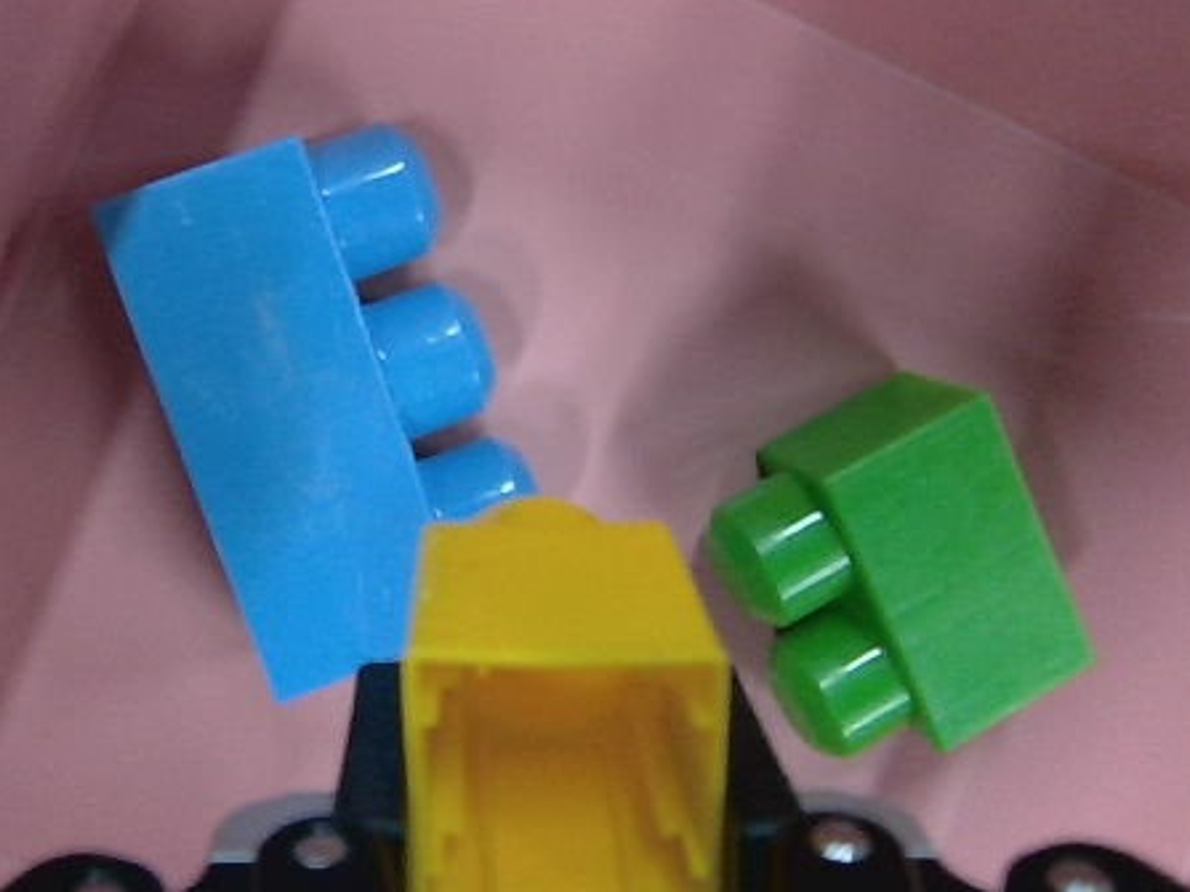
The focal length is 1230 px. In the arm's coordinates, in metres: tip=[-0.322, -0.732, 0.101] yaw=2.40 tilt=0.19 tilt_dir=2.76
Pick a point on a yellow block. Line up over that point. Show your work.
Yellow block: pixel (568, 672)
Where the gripper would land: (443, 533)
Offset right in the picture ~ -0.006 m (measured parallel to the ground, though from here the point appears right of the landing spot)
Offset up in the picture ~ 0.017 m (measured parallel to the ground, though from here the point appears below the landing spot)
Picture right, in the arm's axes = (cos(yaw), sin(yaw)) = (cos(2.40), sin(2.40)) = (-0.737, 0.675)
Picture up, in the arm's axes = (-sin(yaw), cos(yaw)) = (-0.675, -0.737)
Move = offset right * picture right + offset up * picture up = -0.006 * (-0.737, 0.675) + 0.017 * (-0.675, -0.737) = (-0.007, -0.017) m
Goal = tip + move = (-0.322, -0.732) + (-0.007, -0.017) = (-0.329, -0.749) m
Distance to move = sqrt((-0.007)**2 + (-0.017)**2) = 0.018 m
Already lined up (within 0.02 m)? 0.018 < 0.02, so yes
